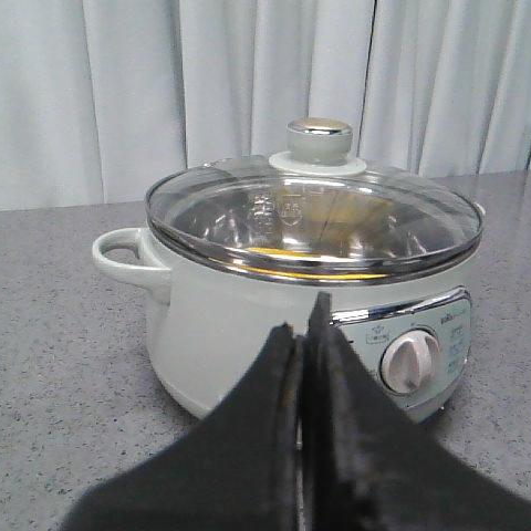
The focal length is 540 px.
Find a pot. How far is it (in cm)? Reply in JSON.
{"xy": [209, 288], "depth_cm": 31.4}
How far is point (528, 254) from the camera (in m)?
0.68
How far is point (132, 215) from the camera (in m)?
0.75
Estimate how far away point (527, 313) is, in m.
0.55
